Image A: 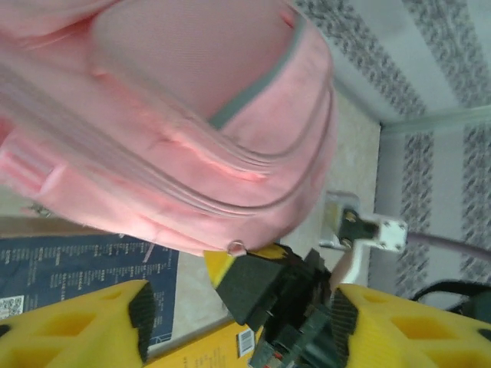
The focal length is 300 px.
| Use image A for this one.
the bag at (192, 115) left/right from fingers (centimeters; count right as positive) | -3 |
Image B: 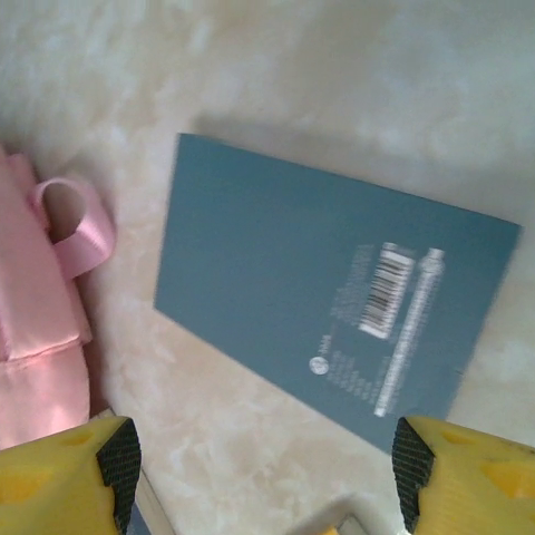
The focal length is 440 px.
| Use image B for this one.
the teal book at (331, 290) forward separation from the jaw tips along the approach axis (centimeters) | 7 |
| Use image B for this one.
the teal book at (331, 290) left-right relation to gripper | right |
